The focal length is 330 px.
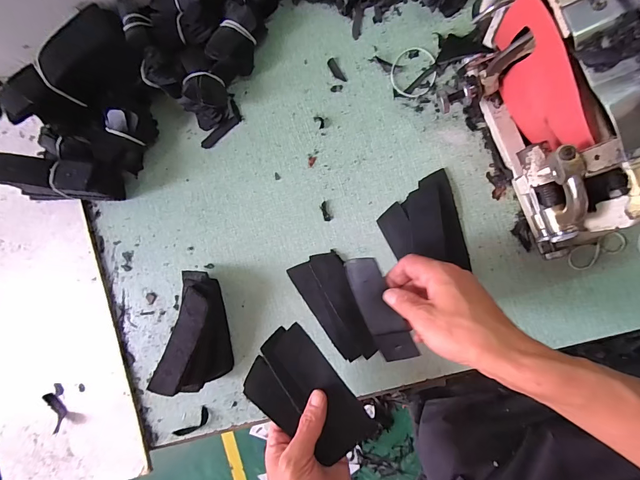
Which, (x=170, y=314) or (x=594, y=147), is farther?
(x=170, y=314)

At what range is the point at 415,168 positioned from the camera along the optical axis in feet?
1.237

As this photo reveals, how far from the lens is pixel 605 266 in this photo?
1.081 feet

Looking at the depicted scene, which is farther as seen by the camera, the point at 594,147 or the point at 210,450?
the point at 210,450

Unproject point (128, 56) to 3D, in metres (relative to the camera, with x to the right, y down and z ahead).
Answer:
(-0.224, -0.217, 0.405)

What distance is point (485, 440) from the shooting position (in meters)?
0.334

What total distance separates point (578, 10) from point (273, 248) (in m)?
0.350

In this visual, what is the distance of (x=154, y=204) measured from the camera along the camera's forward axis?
0.446 metres

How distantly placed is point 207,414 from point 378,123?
0.414 meters

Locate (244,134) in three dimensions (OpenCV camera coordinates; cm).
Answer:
(-9.3, -13.3, 42.3)

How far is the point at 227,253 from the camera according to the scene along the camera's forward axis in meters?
0.425

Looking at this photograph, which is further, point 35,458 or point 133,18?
point 35,458

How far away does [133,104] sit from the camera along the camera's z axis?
0.426 m

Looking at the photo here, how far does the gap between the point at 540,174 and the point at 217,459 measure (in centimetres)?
140.0

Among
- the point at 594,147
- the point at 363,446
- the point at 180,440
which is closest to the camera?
the point at 594,147

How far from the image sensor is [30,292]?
471 millimetres

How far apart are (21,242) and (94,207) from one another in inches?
4.60

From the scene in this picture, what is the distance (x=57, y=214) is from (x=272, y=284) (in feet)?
0.997

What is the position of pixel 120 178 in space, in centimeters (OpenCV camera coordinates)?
(-25.1, -7.8, 43.5)

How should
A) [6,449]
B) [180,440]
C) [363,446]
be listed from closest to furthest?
[180,440], [6,449], [363,446]

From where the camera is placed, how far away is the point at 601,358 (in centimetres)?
33.1

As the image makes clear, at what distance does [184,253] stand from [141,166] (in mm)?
129

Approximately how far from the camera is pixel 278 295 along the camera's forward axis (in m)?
0.408
